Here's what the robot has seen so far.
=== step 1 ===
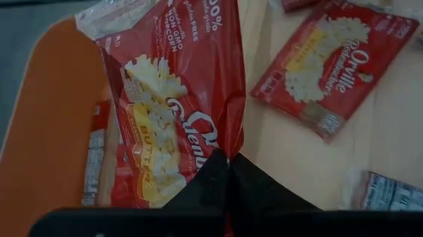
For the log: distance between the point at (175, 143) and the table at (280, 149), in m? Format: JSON {"estimate_m": 0.199}
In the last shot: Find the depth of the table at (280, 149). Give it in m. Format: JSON {"estimate_m": 0.294}
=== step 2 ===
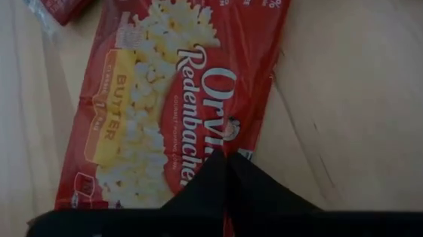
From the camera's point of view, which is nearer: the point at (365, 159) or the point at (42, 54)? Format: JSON {"estimate": "point at (365, 159)"}
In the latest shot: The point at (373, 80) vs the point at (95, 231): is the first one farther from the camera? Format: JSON {"estimate": true}
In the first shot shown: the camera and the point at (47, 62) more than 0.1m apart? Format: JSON {"estimate": true}
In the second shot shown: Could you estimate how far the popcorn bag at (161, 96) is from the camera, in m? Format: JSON {"estimate_m": 0.121}
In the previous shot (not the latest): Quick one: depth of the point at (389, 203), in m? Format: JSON {"estimate_m": 0.237}
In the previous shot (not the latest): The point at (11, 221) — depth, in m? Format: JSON {"estimate_m": 0.257}
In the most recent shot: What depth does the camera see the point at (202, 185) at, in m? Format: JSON {"estimate_m": 0.071}
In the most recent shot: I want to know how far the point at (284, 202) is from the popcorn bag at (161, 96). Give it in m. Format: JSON {"estimate_m": 0.080}
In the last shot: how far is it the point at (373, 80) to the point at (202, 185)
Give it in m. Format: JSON {"estimate_m": 0.092}
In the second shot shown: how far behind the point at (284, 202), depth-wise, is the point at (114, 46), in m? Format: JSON {"estimate_m": 0.071}
